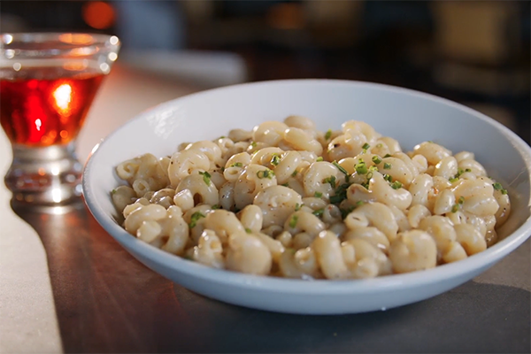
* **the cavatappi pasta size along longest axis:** 20.6 centimetres
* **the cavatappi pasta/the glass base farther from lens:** the glass base
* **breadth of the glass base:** 4.8 centimetres
